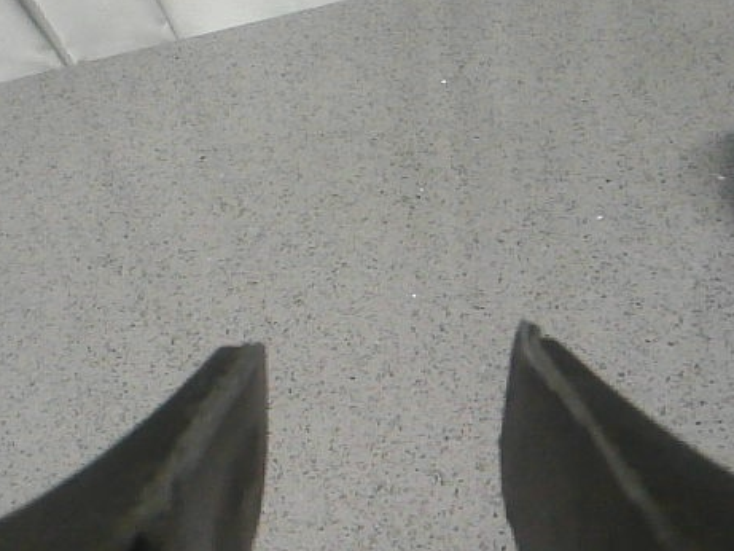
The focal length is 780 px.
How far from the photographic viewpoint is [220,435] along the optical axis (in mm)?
96

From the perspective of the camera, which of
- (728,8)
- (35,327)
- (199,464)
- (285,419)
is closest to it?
(199,464)

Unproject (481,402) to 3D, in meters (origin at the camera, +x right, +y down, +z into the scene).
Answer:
(0.057, 0.063, 0.397)

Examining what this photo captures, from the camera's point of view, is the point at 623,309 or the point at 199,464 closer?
the point at 199,464

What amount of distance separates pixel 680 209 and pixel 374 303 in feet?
0.608

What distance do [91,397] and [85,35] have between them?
1.095 ft

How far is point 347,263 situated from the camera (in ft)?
1.536

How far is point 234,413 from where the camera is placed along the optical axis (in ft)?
0.336

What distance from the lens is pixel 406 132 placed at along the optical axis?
1.742 feet

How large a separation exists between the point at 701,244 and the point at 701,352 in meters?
0.070

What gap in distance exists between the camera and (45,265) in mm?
510

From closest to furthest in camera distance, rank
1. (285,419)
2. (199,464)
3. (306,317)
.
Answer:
1. (199,464)
2. (285,419)
3. (306,317)

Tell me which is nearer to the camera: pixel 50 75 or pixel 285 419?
pixel 285 419

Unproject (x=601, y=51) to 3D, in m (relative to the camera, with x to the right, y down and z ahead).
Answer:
(0.168, -0.161, 0.550)

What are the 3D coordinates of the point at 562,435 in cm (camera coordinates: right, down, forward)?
(2.4, 1.9, 9.7)

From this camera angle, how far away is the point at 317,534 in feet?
1.220

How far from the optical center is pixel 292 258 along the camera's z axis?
1.567 feet

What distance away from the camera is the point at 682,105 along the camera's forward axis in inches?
19.76

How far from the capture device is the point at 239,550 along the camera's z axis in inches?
4.24

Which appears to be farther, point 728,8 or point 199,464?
point 728,8

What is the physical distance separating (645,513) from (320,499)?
320 millimetres

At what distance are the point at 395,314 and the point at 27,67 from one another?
0.413 meters

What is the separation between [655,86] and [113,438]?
40.1cm
